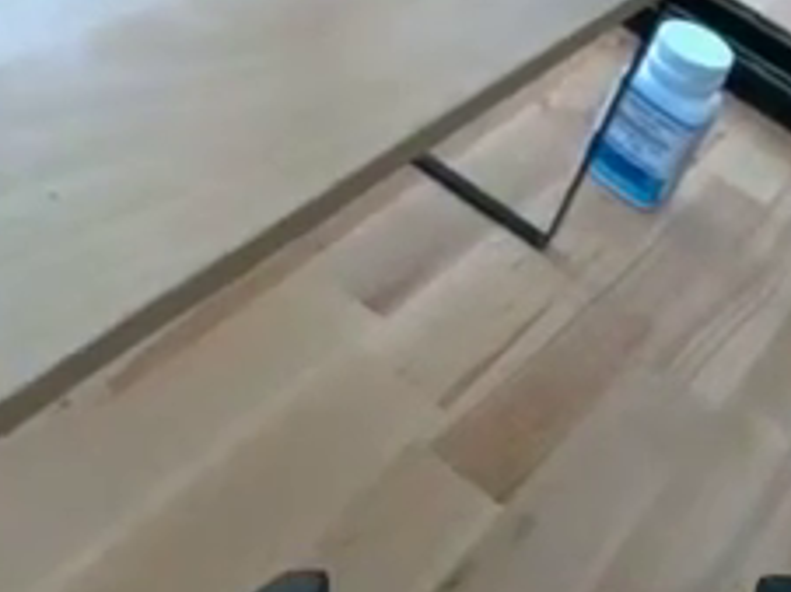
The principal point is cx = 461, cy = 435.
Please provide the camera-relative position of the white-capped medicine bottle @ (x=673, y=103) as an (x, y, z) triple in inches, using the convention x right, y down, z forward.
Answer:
(4.1, -6.3, 21.6)
